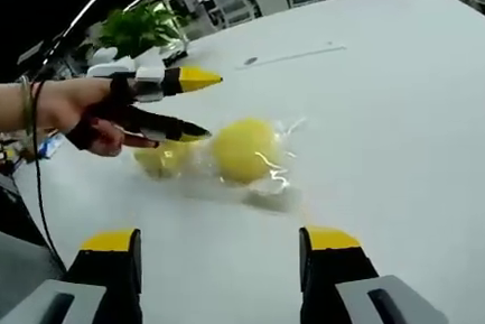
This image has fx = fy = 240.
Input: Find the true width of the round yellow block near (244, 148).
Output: 7.1 cm
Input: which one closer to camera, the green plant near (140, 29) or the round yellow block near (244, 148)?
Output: The round yellow block
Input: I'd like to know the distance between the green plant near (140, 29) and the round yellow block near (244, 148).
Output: 69.5 cm
